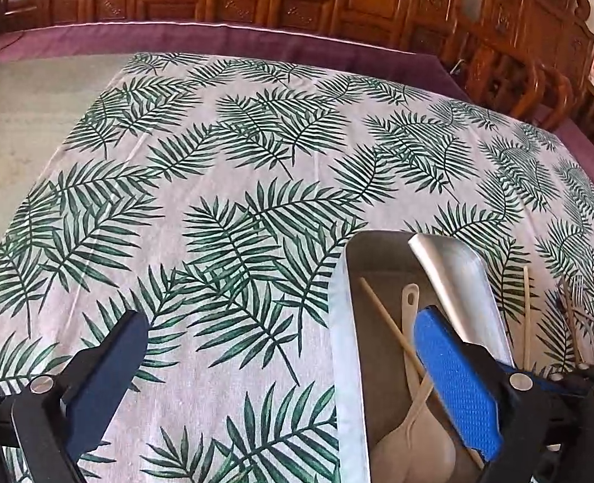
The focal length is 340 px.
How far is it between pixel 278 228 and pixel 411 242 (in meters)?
0.119

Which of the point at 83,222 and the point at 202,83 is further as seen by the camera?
the point at 202,83

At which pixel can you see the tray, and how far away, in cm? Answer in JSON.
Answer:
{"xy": [342, 384], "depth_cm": 20.9}

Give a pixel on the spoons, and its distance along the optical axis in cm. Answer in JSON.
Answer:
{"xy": [400, 450], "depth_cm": 18.2}

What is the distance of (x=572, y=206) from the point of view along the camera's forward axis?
454 millimetres

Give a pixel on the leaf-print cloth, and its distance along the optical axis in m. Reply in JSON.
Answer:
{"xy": [199, 172], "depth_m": 0.337}

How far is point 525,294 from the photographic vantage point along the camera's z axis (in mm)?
310

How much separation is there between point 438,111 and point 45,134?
0.618 metres

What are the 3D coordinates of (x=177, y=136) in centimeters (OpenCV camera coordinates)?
(-13.9, -12.1, 36.9)

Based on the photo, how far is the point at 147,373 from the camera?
20.8 cm

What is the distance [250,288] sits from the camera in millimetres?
267

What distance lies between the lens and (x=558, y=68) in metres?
1.065

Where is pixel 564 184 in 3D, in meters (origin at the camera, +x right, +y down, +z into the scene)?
(0.512, -0.096, 0.500)

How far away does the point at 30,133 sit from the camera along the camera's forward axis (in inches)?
13.07

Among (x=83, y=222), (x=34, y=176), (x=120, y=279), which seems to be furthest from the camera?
(x=34, y=176)

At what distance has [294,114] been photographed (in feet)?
1.438

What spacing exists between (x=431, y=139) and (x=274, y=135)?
0.241 m

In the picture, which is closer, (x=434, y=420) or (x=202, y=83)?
(x=434, y=420)

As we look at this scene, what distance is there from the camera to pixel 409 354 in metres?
0.247

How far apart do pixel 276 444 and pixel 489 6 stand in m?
1.505
